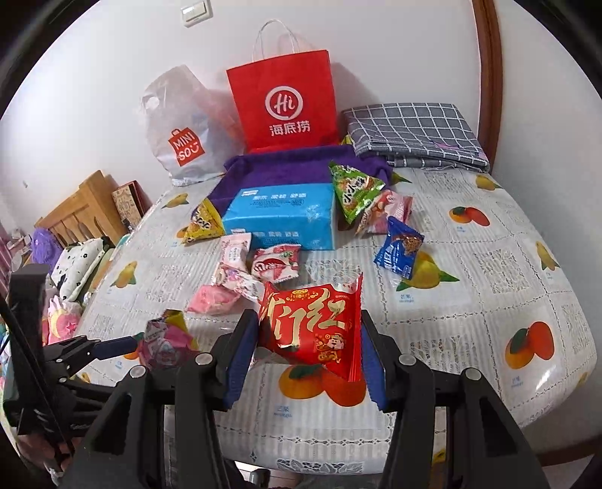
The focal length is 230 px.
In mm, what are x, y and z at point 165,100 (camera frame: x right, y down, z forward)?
(-317, -351, 362)

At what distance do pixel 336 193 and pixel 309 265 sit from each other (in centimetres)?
10.8

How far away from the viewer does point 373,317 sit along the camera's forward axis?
23.0 cm

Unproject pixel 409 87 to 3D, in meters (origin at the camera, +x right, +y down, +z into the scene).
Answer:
(0.280, -0.459, 0.459)

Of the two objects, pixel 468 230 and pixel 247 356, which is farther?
pixel 468 230

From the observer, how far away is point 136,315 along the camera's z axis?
275mm

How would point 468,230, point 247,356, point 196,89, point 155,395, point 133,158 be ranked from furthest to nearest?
point 133,158, point 196,89, point 468,230, point 247,356, point 155,395

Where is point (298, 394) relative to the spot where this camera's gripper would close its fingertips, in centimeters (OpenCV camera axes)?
(-0.9, 9.2, 5.9)

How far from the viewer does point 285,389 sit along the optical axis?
193 millimetres

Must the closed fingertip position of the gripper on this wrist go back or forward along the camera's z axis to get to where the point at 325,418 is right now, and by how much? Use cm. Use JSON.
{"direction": "forward", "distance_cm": 3.9}

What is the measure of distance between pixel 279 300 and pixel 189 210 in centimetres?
43.4

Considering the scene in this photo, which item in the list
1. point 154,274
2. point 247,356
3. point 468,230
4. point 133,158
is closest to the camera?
point 247,356

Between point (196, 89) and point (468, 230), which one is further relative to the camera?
point (196, 89)

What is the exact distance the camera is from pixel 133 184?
71.3 centimetres

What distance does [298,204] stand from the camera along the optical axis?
294 mm

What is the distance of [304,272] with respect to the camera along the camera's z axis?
29.2 centimetres

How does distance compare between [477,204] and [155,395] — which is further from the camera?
[477,204]

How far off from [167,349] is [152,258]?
0.889ft

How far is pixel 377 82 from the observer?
0.468 metres

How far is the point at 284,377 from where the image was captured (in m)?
0.202

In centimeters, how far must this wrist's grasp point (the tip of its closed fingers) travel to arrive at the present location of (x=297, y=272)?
14.3

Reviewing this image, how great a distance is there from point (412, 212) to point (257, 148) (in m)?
0.399

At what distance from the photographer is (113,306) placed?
0.960 feet

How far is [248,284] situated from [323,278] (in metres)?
0.090

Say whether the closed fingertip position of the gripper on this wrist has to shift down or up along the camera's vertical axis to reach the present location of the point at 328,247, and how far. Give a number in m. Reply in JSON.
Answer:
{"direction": "up", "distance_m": 0.047}

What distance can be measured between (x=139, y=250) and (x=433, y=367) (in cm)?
52.6

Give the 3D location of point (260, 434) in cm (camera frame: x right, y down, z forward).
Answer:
(-4.2, 16.3, 16.2)
